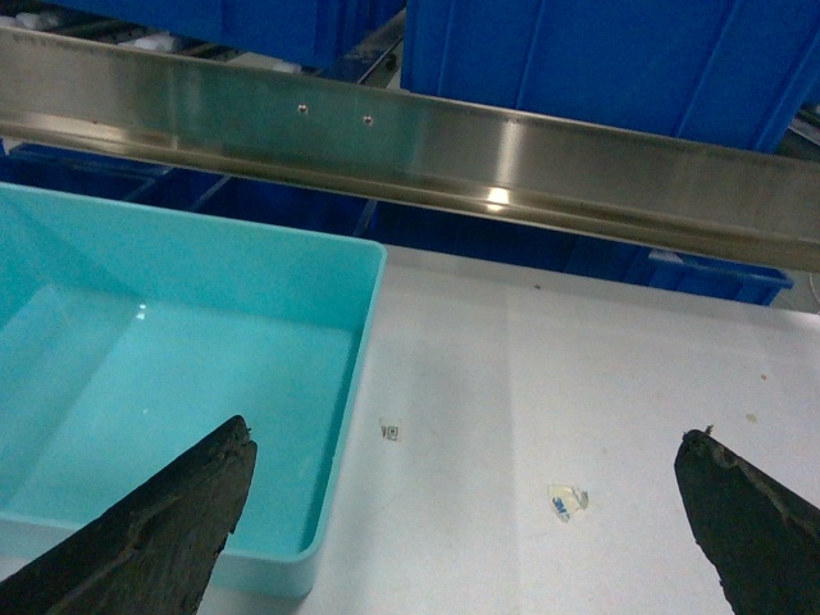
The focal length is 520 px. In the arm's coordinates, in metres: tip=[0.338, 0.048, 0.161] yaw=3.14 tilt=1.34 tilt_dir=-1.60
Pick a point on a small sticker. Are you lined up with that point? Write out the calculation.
Small sticker: at (392, 432)
Spot straight below the gripper: below the image
Gap right in the image ~ -0.003 m
Gap up in the image ~ 0.170 m
Image right, in the arm's axes = (cos(yaw), sin(yaw)) = (cos(3.14), sin(3.14)) = (-1.000, 0.002)
Image up, in the arm's axes = (-sin(yaw), cos(yaw)) = (-0.002, -1.000)
Move = gap right * image right + gap up * image up = -0.003 * (-1.000, 0.002) + 0.170 * (-0.002, -1.000) = (0.003, -0.170) m
New position = tip + move = (0.338, 0.048) + (0.003, -0.170) = (0.341, -0.122) m
Distance to move = sqrt(0.003**2 + (-0.170)**2) = 0.170 m
Lined up (within 0.02 m)? 0.170 >= 0.02, so no
